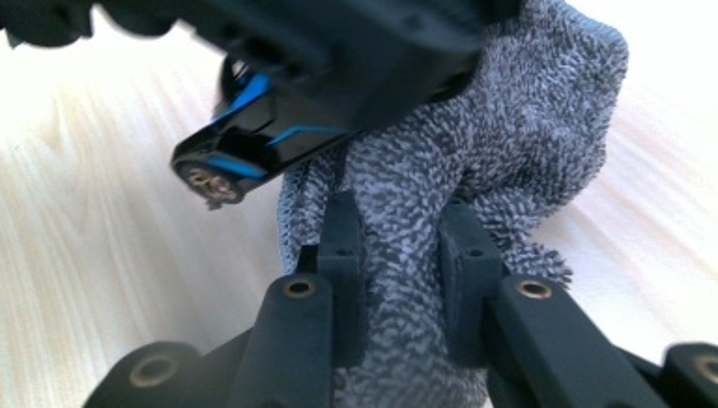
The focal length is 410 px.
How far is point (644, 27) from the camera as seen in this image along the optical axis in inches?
8.54

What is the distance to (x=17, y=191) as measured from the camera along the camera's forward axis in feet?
0.805

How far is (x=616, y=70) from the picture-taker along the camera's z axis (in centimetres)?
12.6

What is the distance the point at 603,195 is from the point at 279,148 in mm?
148

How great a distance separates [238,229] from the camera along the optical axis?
0.205 metres

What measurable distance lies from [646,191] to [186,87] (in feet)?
0.858

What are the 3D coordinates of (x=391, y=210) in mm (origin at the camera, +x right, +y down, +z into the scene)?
(7, 1, 89)

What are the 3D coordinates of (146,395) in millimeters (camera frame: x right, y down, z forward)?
(-27, 24, 52)

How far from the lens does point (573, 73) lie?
12.8cm

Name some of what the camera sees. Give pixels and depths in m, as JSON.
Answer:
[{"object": "unlabelled grey cloth", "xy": [487, 154], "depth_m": 0.109}]

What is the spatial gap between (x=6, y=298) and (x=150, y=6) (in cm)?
23.3

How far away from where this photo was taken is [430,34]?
0.178 ft

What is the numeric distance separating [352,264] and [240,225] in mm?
145

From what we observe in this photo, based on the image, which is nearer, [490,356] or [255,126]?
[490,356]

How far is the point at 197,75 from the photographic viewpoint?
264 mm

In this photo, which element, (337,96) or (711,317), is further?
(711,317)

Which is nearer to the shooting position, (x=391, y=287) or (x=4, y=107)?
(x=391, y=287)

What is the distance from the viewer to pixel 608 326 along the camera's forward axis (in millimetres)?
155
